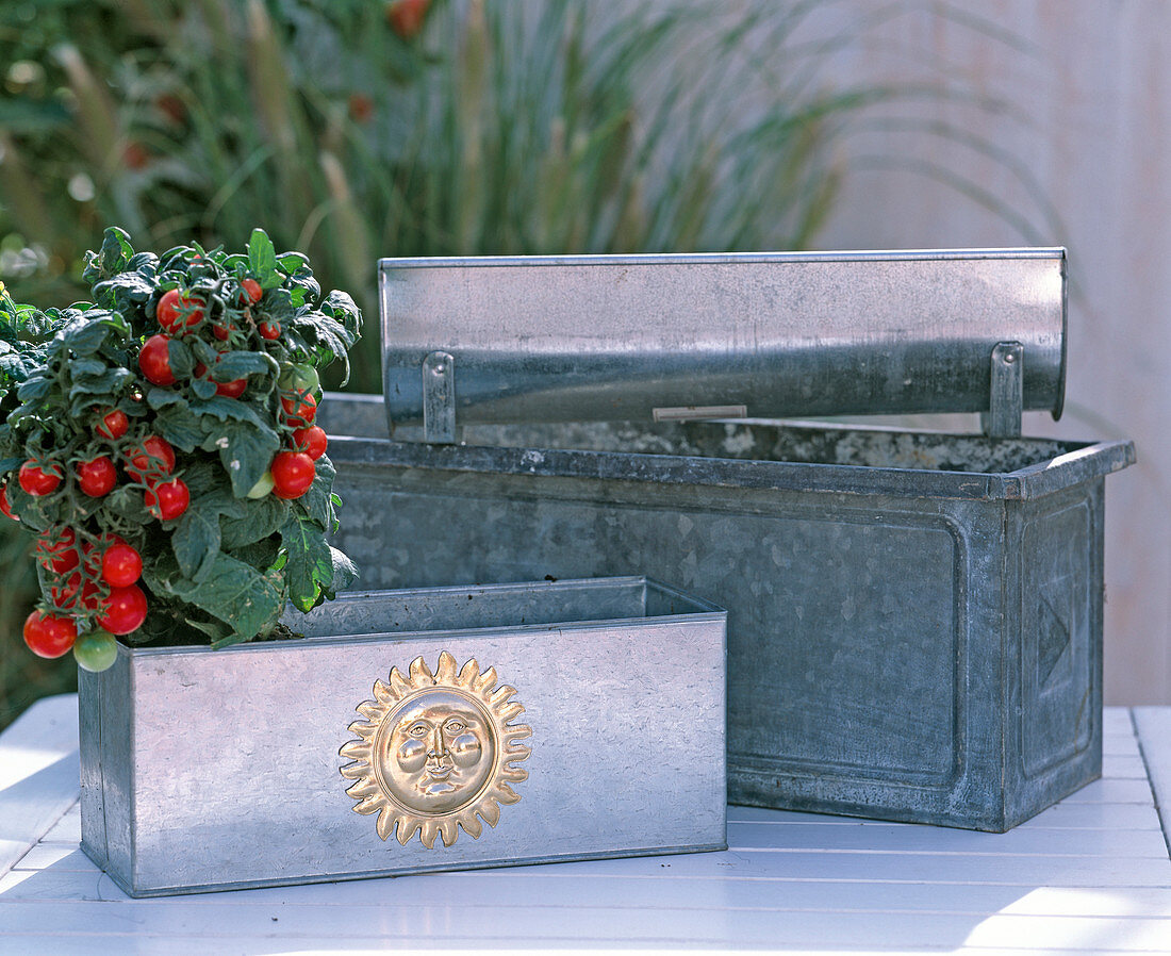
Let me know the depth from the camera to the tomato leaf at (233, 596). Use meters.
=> About 1.16 m.
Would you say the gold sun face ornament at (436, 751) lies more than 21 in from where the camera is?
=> Yes.
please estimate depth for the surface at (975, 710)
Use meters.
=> About 1.27 m.
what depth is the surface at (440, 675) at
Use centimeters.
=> About 121 cm.
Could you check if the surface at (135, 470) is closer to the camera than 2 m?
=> Yes.
